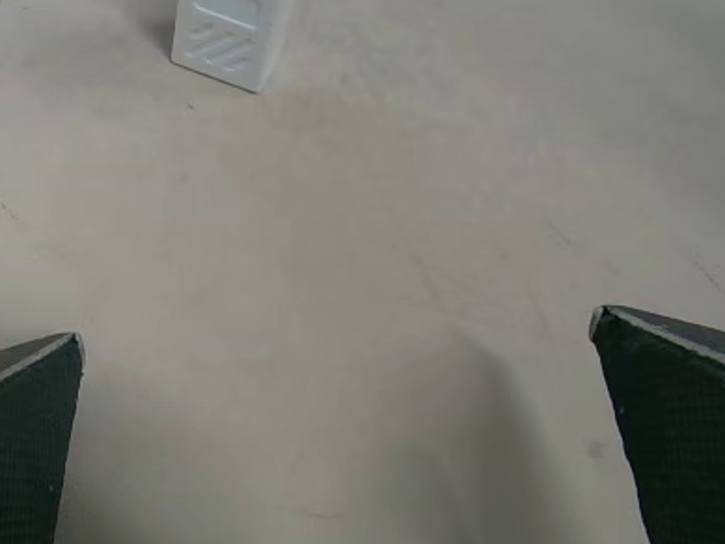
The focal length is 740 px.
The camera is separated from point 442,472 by 108 mm.
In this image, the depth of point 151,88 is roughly 141 mm.
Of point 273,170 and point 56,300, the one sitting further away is point 273,170.
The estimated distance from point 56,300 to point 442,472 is 62 mm.
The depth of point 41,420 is 79 mm.
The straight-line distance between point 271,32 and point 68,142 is 42 mm.
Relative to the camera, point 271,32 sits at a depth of 138 mm.
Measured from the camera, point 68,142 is 126 mm away.
